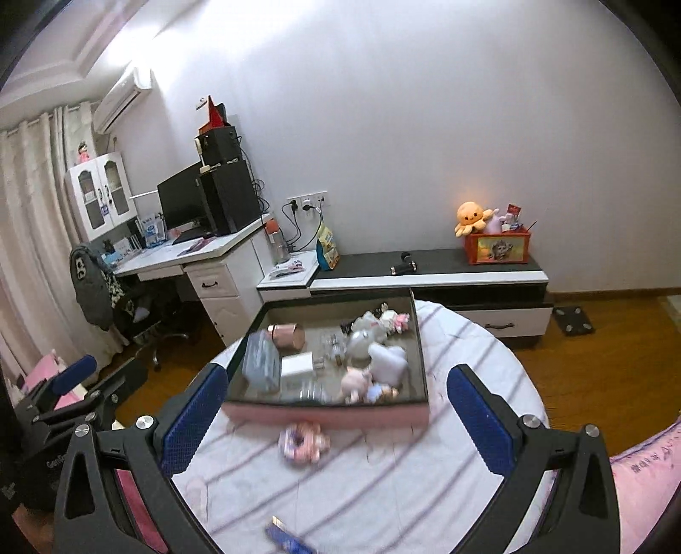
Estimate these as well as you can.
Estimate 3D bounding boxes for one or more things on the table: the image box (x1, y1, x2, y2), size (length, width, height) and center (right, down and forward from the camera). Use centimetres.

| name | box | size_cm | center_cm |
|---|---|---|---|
| pink donut toy | [279, 422, 330, 464] | [5.9, 4.8, 1.9] | [-4.1, 19.7, 26.3] |

